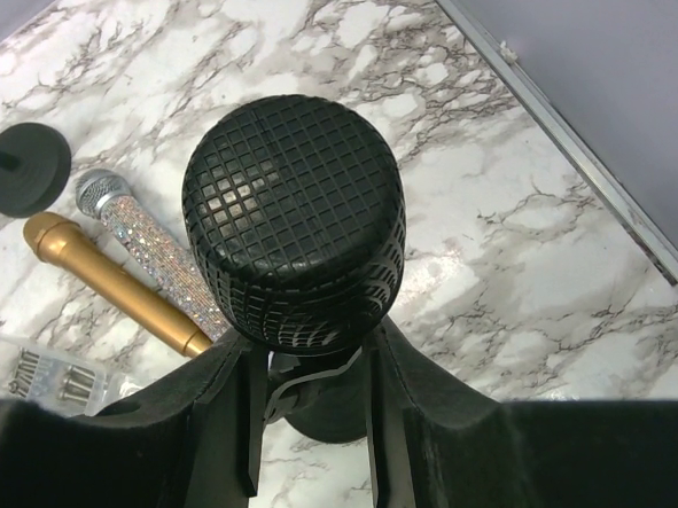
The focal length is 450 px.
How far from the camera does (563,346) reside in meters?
0.358

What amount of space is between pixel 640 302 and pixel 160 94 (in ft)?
1.642

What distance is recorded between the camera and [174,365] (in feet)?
1.384

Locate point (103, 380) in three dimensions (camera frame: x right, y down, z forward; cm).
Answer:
(-22.8, 12.2, 42.9)

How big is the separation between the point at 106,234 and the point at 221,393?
44.7 cm

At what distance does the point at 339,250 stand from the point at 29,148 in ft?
1.768

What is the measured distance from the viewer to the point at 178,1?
20.06 inches

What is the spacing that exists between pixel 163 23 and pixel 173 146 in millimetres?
154

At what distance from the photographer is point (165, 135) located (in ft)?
1.561

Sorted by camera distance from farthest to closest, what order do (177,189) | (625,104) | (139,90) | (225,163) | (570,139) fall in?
(139,90) > (177,189) > (570,139) > (625,104) > (225,163)

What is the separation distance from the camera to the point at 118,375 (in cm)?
42.9

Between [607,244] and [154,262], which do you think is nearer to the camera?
[607,244]

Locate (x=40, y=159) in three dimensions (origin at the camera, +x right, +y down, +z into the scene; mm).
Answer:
(-324, -102, 483)

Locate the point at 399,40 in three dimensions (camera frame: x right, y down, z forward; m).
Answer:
(0.059, -0.208, 0.442)

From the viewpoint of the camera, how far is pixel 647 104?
332 millimetres

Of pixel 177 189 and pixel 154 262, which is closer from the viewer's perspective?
pixel 154 262

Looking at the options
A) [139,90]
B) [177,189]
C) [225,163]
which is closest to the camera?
[225,163]

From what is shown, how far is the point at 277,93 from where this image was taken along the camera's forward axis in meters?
0.460

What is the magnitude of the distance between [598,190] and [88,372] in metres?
0.495

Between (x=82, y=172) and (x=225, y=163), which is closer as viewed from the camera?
(x=225, y=163)

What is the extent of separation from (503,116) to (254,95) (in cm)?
24.5

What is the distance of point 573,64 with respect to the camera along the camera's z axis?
0.380 m

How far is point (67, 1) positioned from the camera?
1.791 feet
